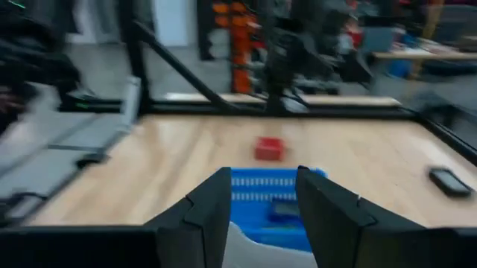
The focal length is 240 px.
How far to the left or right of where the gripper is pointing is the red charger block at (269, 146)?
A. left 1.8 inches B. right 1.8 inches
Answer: B
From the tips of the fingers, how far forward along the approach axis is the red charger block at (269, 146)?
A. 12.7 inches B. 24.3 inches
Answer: A
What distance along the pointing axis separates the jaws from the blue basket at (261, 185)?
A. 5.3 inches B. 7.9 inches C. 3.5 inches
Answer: B
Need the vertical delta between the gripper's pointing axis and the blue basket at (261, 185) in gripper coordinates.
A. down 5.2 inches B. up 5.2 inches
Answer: A
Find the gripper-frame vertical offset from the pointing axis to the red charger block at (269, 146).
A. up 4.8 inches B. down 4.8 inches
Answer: B
